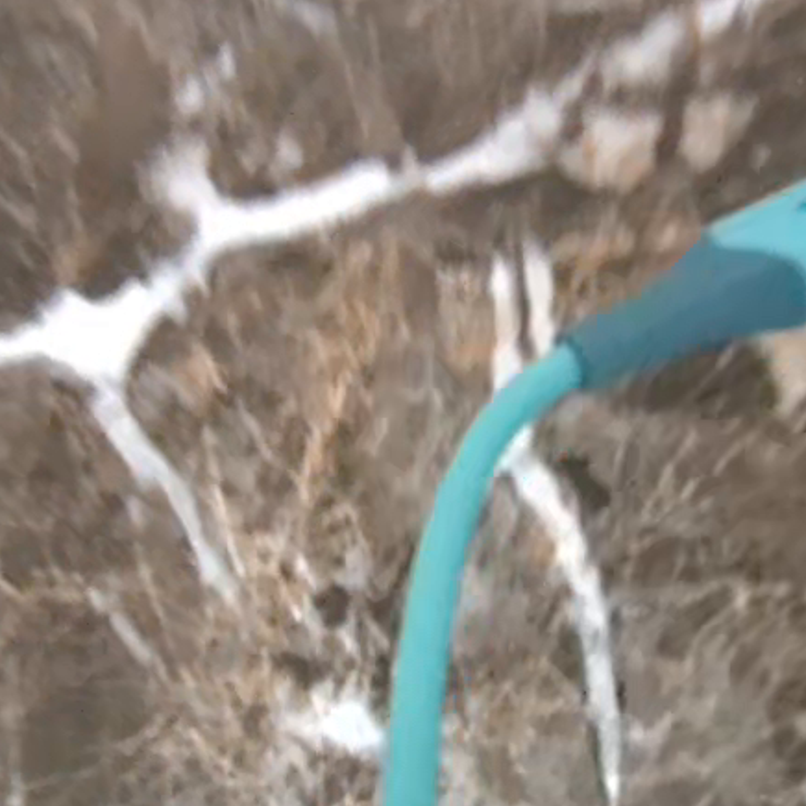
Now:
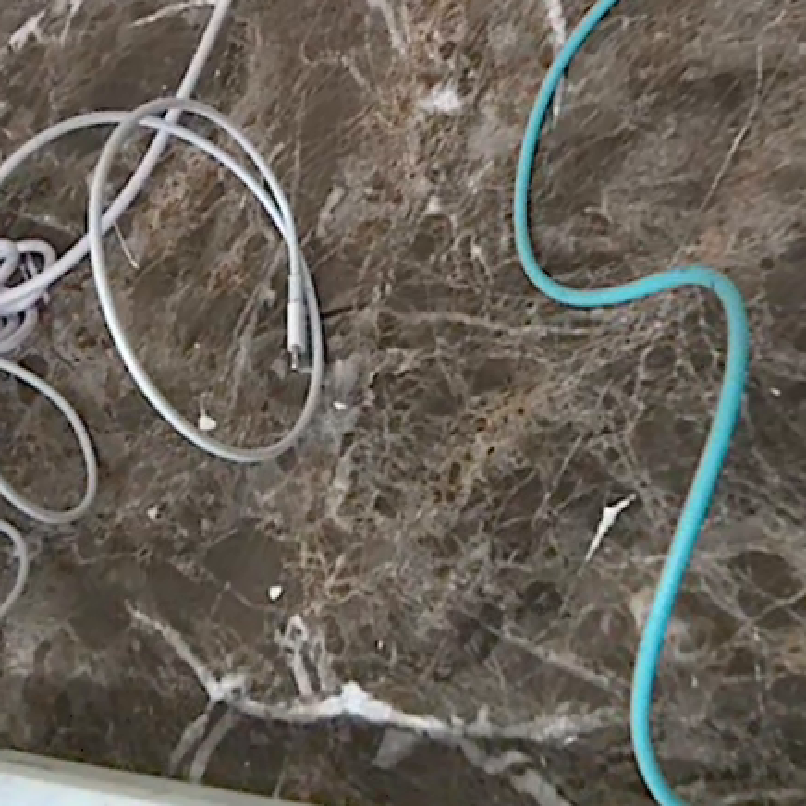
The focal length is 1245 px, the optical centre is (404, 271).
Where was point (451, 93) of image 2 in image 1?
[357, 708]
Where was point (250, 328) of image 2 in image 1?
out of view
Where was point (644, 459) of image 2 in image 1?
out of view
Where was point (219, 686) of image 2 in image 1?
out of view
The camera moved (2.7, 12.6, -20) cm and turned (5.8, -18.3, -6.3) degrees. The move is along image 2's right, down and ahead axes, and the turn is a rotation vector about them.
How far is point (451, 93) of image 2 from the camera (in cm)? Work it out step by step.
Match in image 1: (357, 708)
Lens distortion: small, but non-square pixels can throw off triangulation
Depth ≈ 36.3 cm
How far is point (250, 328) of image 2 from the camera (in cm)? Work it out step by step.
Match in image 1: out of view, so can't triangulate
Depth ≈ 38.1 cm
